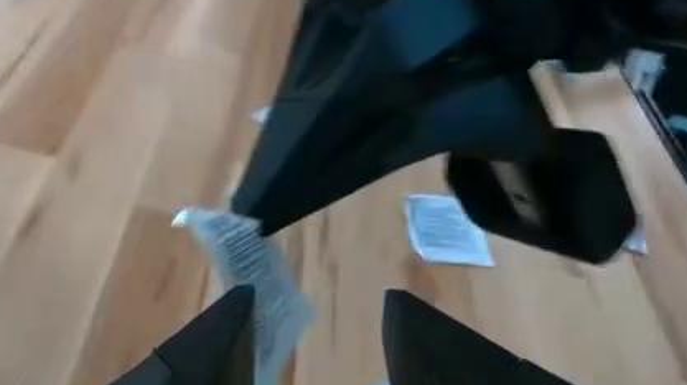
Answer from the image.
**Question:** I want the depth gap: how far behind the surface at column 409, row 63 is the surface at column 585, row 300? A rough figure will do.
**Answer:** ~188 millimeters

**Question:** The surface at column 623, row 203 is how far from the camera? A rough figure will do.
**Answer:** ~177 millimeters

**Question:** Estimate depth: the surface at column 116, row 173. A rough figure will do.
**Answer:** ~263 millimeters

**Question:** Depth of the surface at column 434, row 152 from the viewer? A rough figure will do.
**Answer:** ~150 millimeters

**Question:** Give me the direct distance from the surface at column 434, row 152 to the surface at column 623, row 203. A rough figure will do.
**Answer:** ~70 millimeters

